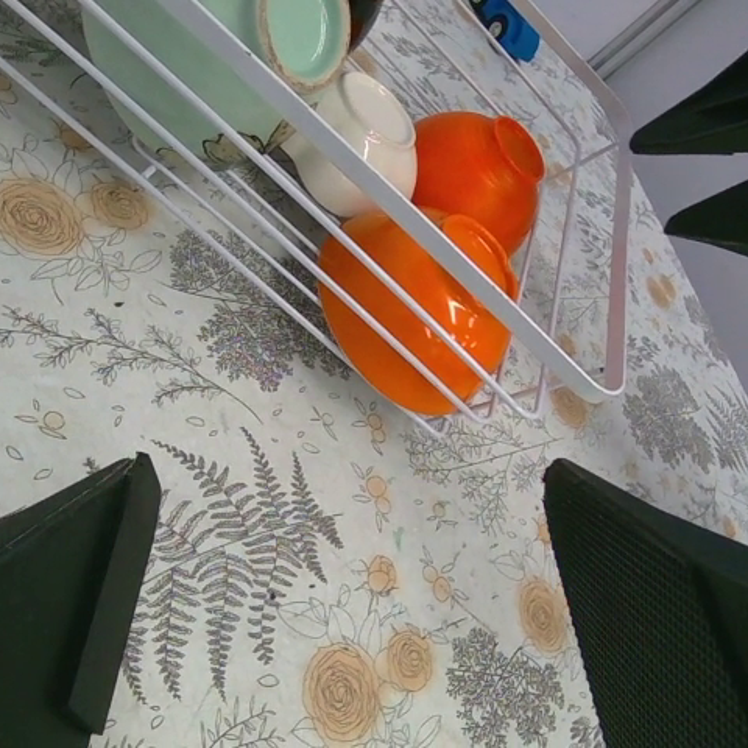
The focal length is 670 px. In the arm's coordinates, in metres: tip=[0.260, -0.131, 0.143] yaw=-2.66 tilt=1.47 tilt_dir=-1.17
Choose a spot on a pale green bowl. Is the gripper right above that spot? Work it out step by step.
Pale green bowl: pixel (295, 31)
Where the gripper would land: (124, 595)
Error right in the picture ≈ -0.010 m, after correcting for the viewing angle (in raw pixels, the point is right of the landing spot)
Error up in the picture ≈ 0.194 m
Picture right, in the arm's axes = (cos(yaw), sin(yaw)) = (cos(-2.66), sin(-2.66)) = (-0.886, -0.463)
Picture up, in the arm's axes = (-sin(yaw), cos(yaw)) = (0.463, -0.886)
Move = error right × picture right + error up × picture up = -0.010 × (-0.886, -0.463) + 0.194 × (0.463, -0.886) = (0.099, -0.167) m
Goal = tip + move = (0.260, -0.131) + (0.099, -0.167) = (0.359, -0.298) m
Distance to move = √(0.099² + (-0.167)²) = 0.194 m
Lined up (within 0.02 m)? 0.194 ≥ 0.02, so no
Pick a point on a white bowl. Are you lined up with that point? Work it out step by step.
White bowl: pixel (359, 108)
Where the gripper would land: (124, 595)
Error right in the picture ≈ 0.053 m
Error up in the picture ≈ 0.246 m
Picture right, in the arm's axes = (cos(yaw), sin(yaw)) = (cos(-2.66), sin(-2.66)) = (-0.886, -0.463)
Picture up, in the arm's axes = (-sin(yaw), cos(yaw)) = (0.463, -0.886)
Move = error right × picture right + error up × picture up = 0.053 × (-0.886, -0.463) + 0.246 × (0.463, -0.886) = (0.067, -0.242) m
Goal = tip + move = (0.260, -0.131) + (0.067, -0.242) = (0.327, -0.373) m
Distance to move = √(0.067² + (-0.242)²) = 0.251 m
Lined up (within 0.02 m)? 0.251 ≥ 0.02, so no
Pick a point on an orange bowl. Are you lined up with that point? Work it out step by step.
Orange bowl: pixel (399, 256)
Where the gripper would land: (124, 595)
Error right in the picture ≈ 0.077 m
Error up in the picture ≈ 0.155 m
Picture right, in the arm's axes = (cos(yaw), sin(yaw)) = (cos(-2.66), sin(-2.66)) = (-0.886, -0.463)
Picture up, in the arm's axes = (-sin(yaw), cos(yaw)) = (0.463, -0.886)
Move = error right × picture right + error up × picture up = 0.077 × (-0.886, -0.463) + 0.155 × (0.463, -0.886) = (0.004, -0.173) m
Goal = tip + move = (0.260, -0.131) + (0.004, -0.173) = (0.264, -0.304) m
Distance to move = √(0.004² + (-0.173)²) = 0.173 m
Lined up (within 0.02 m)? 0.173 ≥ 0.02, so no
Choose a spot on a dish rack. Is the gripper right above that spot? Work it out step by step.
Dish rack: pixel (547, 357)
Where the gripper would land: (124, 595)
Error right in the picture ≈ 0.117 m
Error up in the picture ≈ 0.091 m
Picture right, in the arm's axes = (cos(yaw), sin(yaw)) = (cos(-2.66), sin(-2.66)) = (-0.886, -0.463)
Picture up, in the arm's axes = (-sin(yaw), cos(yaw)) = (0.463, -0.886)
Move = error right × picture right + error up × picture up = 0.117 × (-0.886, -0.463) + 0.091 × (0.463, -0.886) = (-0.062, -0.135) m
Goal = tip + move = (0.260, -0.131) + (-0.062, -0.135) = (0.198, -0.266) m
Distance to move = √((-0.062)² + (-0.135)²) = 0.149 m
Lined up (within 0.02 m)? 0.149 ≥ 0.02, so no
